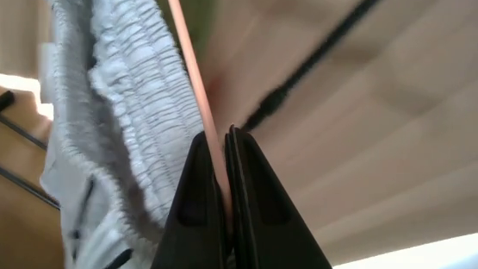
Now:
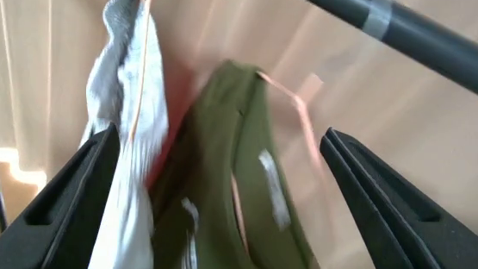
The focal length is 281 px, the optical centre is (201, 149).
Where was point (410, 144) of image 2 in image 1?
out of view
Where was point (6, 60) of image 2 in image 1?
out of view
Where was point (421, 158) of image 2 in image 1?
out of view
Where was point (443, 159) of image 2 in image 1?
out of view
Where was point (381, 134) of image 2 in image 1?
out of view
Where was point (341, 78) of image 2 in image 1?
out of view
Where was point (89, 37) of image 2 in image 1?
out of view
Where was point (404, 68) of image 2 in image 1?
out of view
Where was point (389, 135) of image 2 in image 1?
out of view
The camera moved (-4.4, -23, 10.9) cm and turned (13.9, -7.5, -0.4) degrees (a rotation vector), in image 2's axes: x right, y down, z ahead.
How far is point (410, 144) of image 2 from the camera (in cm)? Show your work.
In image 1: out of view, so can't triangulate
Estimated depth ≈ 46.3 cm
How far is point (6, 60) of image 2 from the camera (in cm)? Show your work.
In image 1: out of view, so can't triangulate
Estimated depth ≈ 68.5 cm
